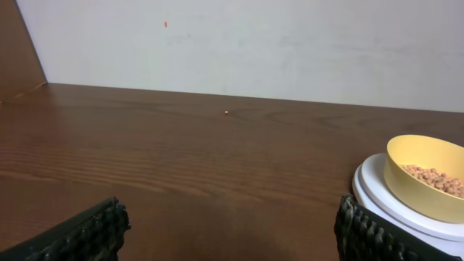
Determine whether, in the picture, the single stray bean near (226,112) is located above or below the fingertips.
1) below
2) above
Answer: 2
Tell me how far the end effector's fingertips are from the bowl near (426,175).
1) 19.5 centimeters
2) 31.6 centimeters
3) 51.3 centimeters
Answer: 2
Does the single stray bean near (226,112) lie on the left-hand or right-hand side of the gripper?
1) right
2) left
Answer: 2
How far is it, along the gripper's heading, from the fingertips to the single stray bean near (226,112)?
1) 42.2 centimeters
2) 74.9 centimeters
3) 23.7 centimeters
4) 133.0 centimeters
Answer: 1
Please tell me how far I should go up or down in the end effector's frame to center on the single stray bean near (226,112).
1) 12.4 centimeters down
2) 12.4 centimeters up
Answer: 1
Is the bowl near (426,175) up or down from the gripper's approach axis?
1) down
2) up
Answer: 1
